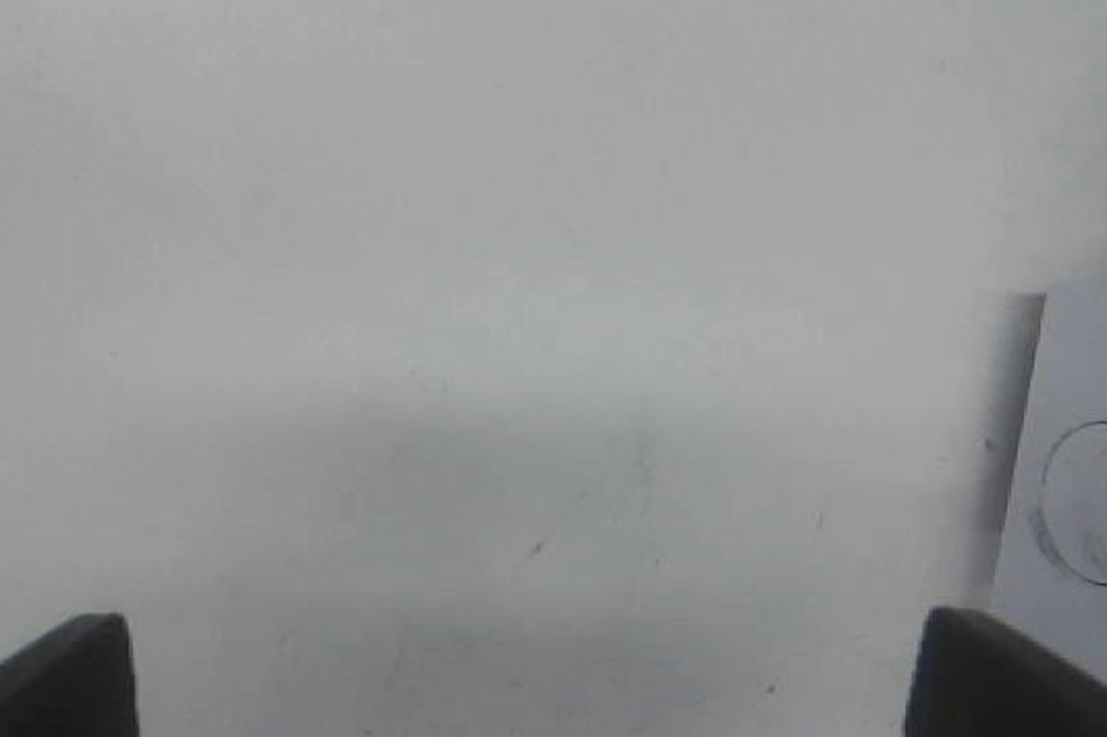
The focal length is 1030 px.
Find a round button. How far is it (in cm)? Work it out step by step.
Pixel: (1101, 495)
Endpoints: (1104, 422), (1104, 584)
Size in the image = 584 - 422 = 162 px
Actual size ≈ 3.5 cm
Depth = focal length · actual size / size in the image = 1030 · 3.5 / 162 = 22.3 cm
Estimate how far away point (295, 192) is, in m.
0.221
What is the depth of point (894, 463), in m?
0.266
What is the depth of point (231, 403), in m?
0.228
